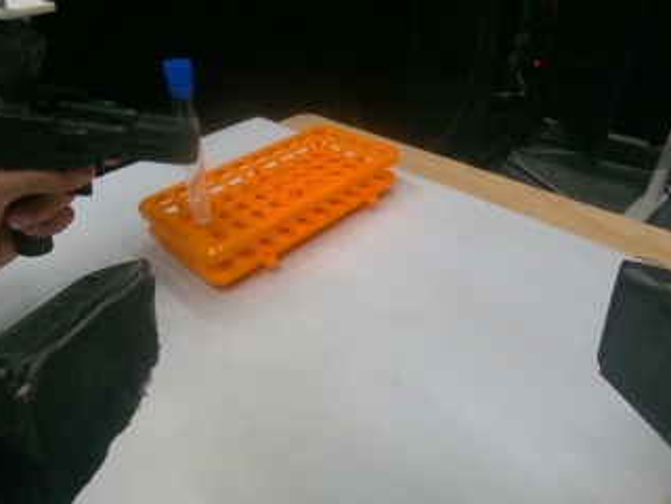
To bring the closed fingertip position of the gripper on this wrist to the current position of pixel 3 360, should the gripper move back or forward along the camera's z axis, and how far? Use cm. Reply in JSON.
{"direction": "back", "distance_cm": 5.5}

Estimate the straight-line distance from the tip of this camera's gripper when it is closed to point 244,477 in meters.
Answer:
0.20

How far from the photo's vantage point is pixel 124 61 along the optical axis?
1068 mm

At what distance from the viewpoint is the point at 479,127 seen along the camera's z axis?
1.64m

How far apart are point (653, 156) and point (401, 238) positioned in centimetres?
192.4

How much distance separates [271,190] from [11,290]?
0.810 ft

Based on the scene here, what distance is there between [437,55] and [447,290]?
4.527ft

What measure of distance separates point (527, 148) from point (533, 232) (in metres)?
1.73

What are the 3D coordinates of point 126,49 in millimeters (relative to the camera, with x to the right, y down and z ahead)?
(-491, -477, 1060)

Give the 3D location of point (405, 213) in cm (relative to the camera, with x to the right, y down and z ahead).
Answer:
(7.2, -4.0, 46.8)

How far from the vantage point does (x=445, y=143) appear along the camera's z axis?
1685 millimetres

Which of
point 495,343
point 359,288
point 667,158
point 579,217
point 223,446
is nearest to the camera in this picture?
point 223,446

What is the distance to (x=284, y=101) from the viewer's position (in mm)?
1582

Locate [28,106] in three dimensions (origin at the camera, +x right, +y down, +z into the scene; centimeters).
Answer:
(-17.8, -8.4, 25.9)

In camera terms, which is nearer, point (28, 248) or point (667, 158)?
point (28, 248)

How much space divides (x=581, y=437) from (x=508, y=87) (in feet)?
5.84

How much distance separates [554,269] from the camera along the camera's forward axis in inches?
15.28

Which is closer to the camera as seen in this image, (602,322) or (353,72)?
(602,322)

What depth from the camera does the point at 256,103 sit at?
148.2cm

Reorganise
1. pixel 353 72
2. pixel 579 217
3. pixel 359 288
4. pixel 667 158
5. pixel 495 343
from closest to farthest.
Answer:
pixel 495 343 → pixel 359 288 → pixel 579 217 → pixel 667 158 → pixel 353 72

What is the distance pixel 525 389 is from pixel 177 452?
22.1 cm

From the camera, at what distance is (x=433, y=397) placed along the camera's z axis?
11.53 inches

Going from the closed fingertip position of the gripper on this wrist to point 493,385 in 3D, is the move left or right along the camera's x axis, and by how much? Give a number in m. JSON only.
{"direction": "right", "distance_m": 0.096}

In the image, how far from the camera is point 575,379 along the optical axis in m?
0.30

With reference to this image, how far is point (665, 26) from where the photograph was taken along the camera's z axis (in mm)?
1655

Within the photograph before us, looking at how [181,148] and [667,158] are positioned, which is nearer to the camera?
[181,148]

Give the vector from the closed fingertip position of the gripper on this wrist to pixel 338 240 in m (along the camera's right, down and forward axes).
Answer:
(-0.005, -0.017, 0.323)
